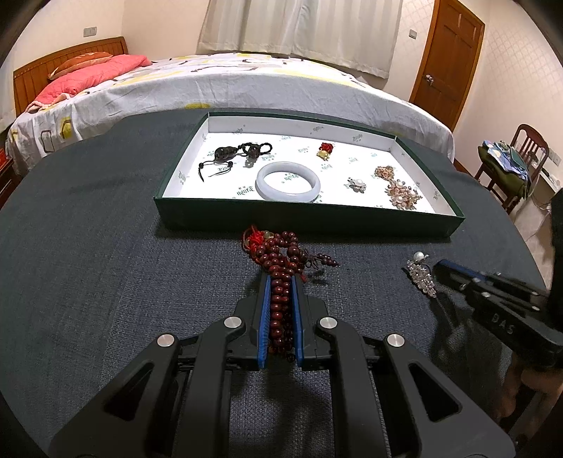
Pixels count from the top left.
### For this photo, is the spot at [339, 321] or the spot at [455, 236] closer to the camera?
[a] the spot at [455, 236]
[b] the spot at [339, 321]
[b]

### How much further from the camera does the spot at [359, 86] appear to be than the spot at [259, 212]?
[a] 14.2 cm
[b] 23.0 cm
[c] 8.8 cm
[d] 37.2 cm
[d]

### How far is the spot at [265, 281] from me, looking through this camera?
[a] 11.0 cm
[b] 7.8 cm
[a]

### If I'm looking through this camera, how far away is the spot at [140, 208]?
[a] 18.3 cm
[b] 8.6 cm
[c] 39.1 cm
[a]

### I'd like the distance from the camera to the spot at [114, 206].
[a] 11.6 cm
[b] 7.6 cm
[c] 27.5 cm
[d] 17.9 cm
[d]

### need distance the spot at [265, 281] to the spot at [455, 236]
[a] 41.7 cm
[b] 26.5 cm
[b]

